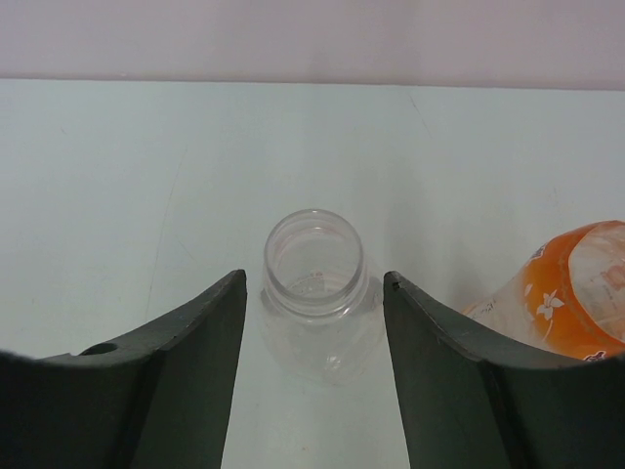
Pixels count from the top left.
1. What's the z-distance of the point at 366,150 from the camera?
About 39 cm
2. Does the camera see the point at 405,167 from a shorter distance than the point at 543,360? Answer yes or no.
No
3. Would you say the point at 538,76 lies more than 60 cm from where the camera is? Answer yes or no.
No
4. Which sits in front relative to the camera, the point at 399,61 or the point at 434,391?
The point at 434,391
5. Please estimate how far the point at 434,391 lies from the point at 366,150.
About 33 cm
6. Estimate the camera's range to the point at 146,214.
About 38 cm
